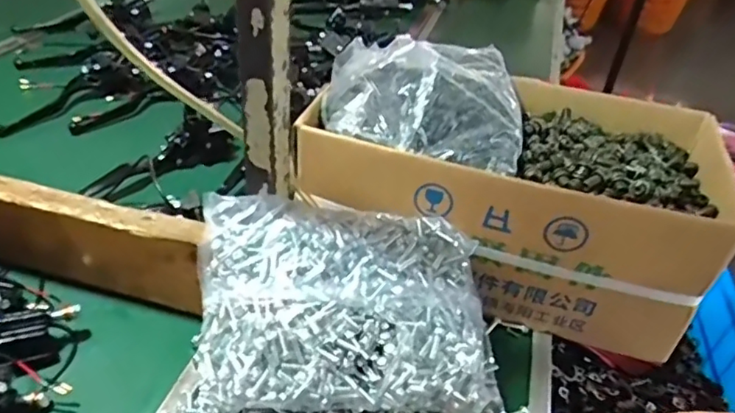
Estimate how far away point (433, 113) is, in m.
0.537
